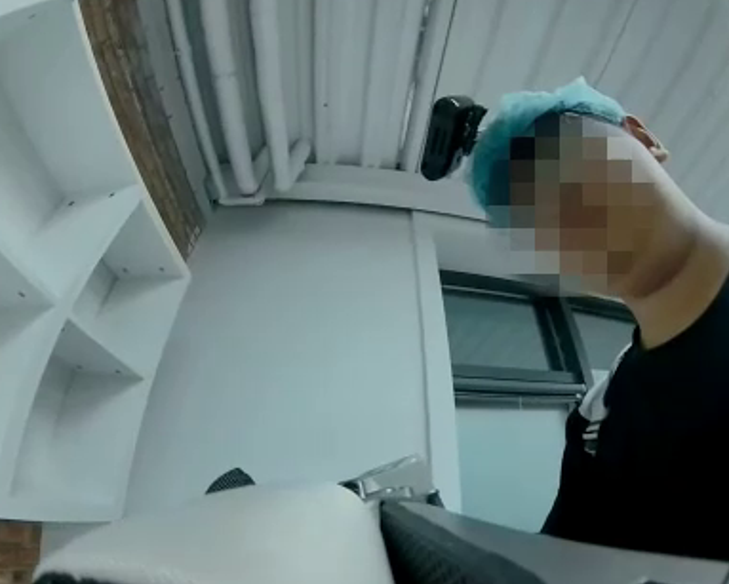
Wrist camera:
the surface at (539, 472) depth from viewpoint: 1034 millimeters
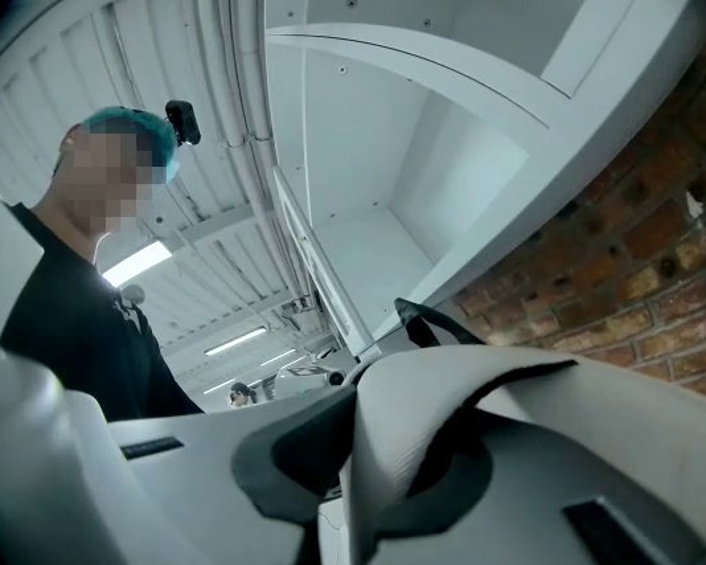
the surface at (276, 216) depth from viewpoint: 1630 millimeters
